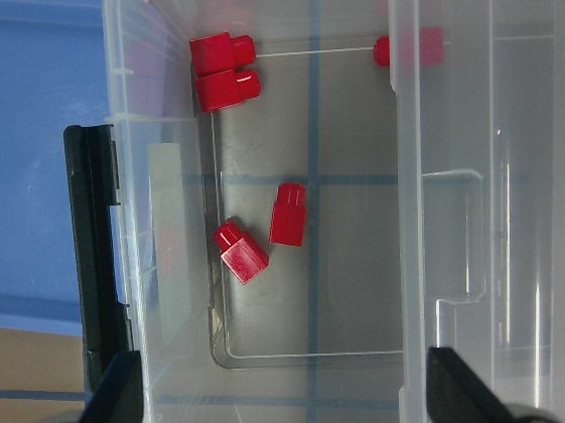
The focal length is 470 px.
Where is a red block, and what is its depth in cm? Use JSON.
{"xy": [244, 255], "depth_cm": 43.9}
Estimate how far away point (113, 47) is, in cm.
29.5
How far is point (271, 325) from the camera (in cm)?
48.0
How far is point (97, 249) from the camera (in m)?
0.306
